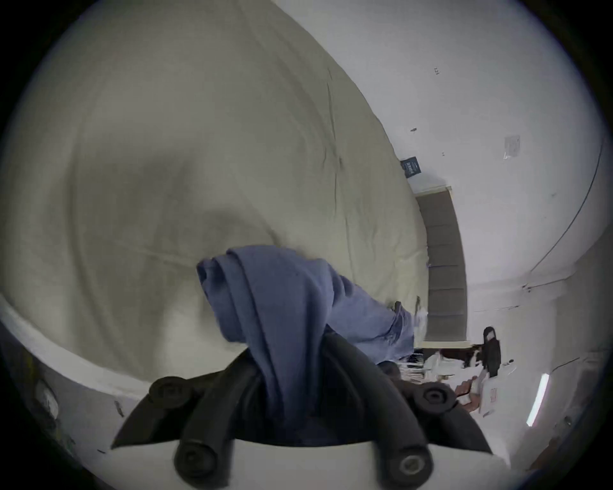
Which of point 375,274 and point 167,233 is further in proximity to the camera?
point 375,274

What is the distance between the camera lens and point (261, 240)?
177mm

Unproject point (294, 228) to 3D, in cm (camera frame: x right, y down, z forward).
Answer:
(-1.5, -2.0, 21.2)

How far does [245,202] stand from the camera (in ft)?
0.545

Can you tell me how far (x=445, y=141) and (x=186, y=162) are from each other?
1.408 metres

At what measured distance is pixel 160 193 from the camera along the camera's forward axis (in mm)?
108

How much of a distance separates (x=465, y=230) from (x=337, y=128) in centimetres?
209.3

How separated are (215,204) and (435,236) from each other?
4.435ft

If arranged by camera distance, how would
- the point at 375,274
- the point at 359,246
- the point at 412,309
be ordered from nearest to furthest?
1. the point at 359,246
2. the point at 375,274
3. the point at 412,309

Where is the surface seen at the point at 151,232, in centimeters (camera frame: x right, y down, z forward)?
(-11.6, -1.0, 10.2)

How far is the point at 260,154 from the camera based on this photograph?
18.2cm

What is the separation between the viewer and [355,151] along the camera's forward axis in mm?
392

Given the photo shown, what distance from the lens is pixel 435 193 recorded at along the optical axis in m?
1.198

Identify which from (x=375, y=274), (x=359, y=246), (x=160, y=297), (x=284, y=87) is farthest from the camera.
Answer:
(x=375, y=274)

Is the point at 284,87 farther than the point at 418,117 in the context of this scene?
No

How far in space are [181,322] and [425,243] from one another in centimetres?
127.9

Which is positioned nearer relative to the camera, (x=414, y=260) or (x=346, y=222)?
(x=346, y=222)

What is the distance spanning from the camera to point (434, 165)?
3.446ft

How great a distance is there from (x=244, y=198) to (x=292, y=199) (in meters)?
0.066

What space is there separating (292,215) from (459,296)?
117.6cm

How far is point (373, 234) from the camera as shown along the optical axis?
1.308 ft

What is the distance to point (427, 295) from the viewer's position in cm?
93.5

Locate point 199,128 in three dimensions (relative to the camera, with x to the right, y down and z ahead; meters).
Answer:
(-0.102, -0.113, 0.129)
